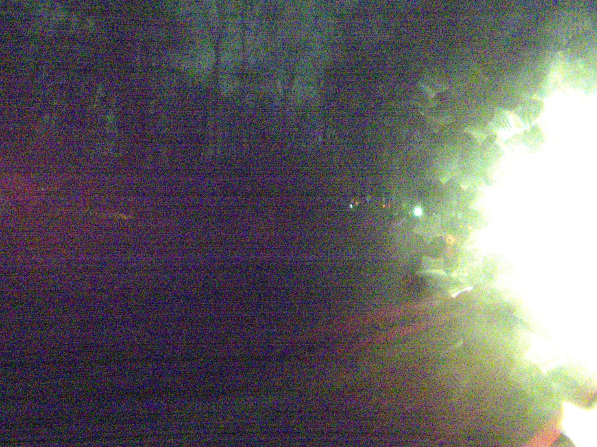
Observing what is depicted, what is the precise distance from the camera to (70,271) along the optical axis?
394 cm

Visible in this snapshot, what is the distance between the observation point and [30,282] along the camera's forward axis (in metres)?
3.74

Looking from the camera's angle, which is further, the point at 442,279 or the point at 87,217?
the point at 442,279

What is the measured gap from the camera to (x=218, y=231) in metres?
6.59

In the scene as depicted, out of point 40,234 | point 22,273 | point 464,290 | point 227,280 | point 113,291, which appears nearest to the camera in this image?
point 22,273

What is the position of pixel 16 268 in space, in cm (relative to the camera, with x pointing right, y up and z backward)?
(-243, -38, -349)

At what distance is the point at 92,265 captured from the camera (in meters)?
3.71

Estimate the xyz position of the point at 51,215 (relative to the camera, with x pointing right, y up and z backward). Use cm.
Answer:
(-240, 8, -393)

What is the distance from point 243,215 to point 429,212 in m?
7.40

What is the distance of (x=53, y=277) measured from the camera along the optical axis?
13.3 ft

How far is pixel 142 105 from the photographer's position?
4.67 meters

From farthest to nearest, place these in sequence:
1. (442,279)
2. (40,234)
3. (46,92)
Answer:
(442,279)
(46,92)
(40,234)

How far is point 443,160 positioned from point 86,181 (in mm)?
11033

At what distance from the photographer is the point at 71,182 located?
4.19 m

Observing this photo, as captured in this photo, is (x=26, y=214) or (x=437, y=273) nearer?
(x=26, y=214)

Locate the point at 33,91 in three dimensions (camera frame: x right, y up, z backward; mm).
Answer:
(-3047, 1467, -4618)

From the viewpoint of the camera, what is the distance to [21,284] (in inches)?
141

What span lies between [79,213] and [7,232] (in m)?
0.58

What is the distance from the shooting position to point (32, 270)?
12.4 ft

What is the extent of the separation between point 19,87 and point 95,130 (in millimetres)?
850

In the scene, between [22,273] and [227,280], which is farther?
[227,280]

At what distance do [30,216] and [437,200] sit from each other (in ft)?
37.3

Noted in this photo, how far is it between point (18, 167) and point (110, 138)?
1.10 metres
